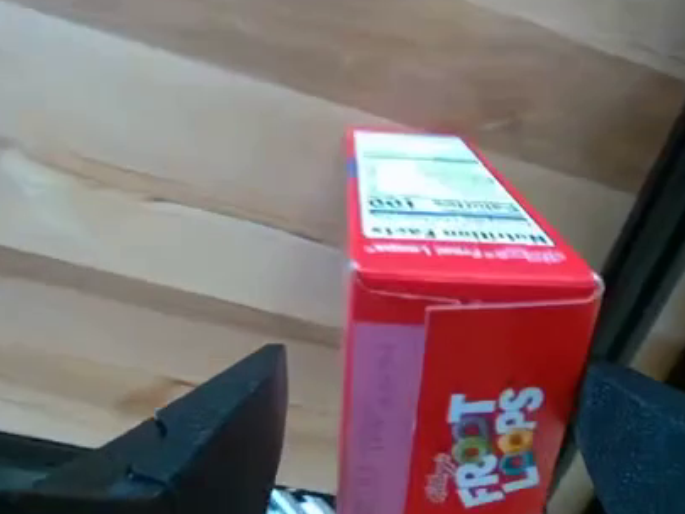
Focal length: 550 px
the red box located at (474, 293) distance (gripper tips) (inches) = 0.9
